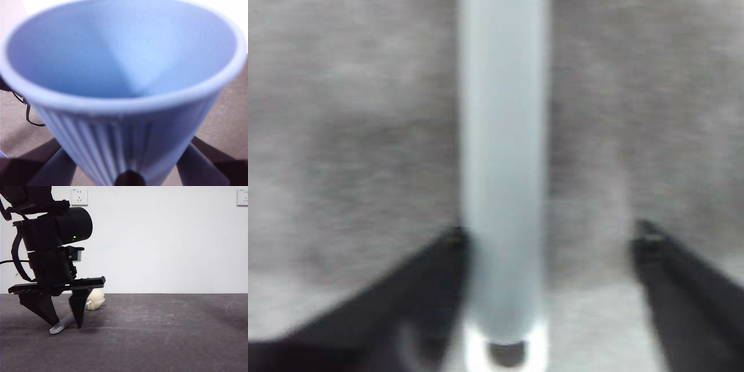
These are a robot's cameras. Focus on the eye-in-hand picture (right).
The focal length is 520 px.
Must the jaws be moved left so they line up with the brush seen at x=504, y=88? yep
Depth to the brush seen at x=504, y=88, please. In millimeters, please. 113 mm
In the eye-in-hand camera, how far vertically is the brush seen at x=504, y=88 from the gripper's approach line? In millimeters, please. up by 42 mm
